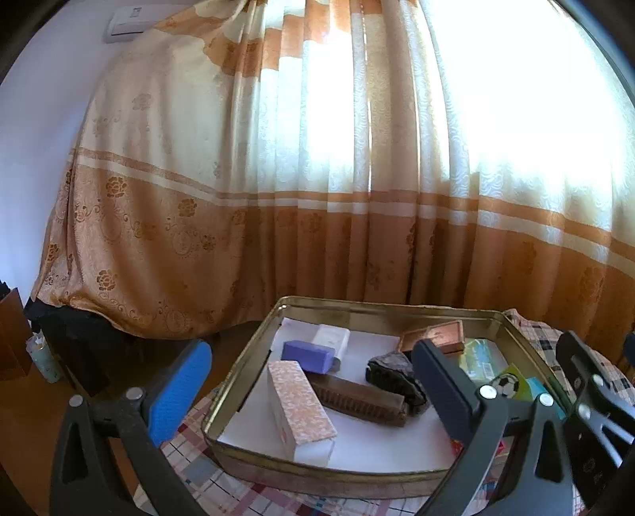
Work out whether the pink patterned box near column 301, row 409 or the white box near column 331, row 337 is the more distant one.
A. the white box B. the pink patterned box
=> A
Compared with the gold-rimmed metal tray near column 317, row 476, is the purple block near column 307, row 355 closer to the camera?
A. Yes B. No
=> B
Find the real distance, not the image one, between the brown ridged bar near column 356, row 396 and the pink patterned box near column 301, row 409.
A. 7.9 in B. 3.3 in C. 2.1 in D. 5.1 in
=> C
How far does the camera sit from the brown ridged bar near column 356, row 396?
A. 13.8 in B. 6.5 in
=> B
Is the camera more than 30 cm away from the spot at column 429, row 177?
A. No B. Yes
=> B
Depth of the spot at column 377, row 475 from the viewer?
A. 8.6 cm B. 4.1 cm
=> A
